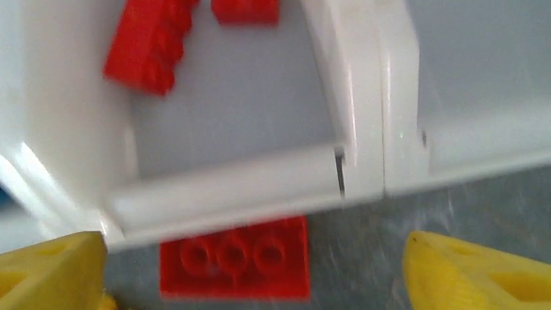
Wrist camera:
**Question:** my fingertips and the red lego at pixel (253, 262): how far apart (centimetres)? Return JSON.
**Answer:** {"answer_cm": 6.5}

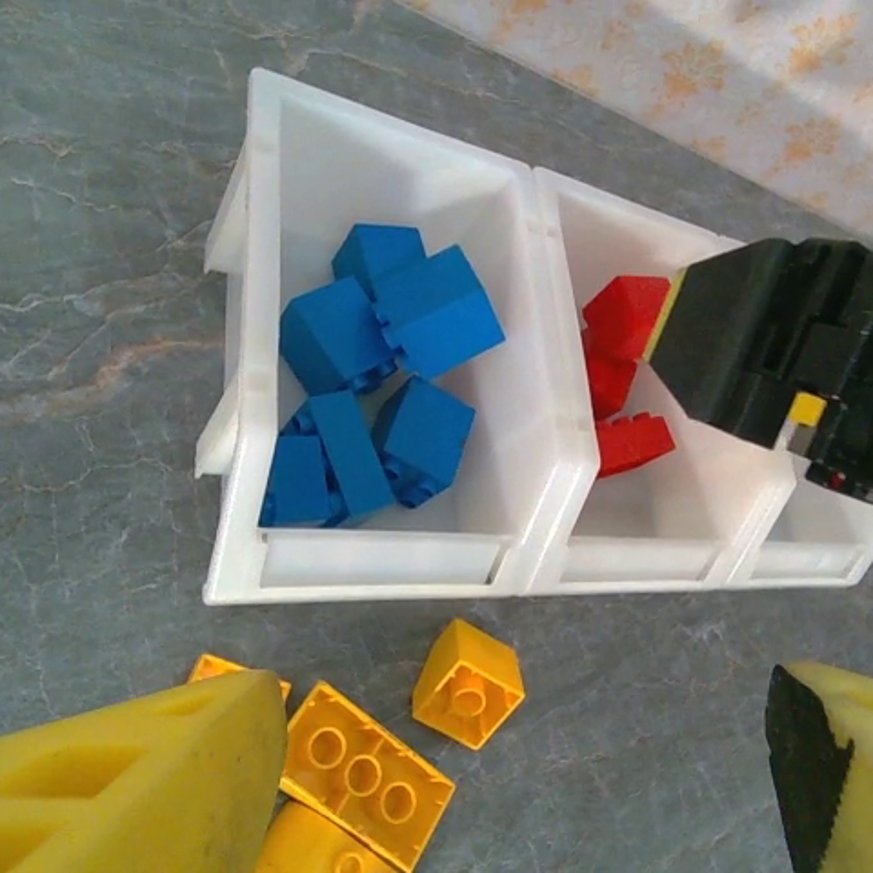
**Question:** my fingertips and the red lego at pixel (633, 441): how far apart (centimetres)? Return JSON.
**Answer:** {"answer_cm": 27.0}

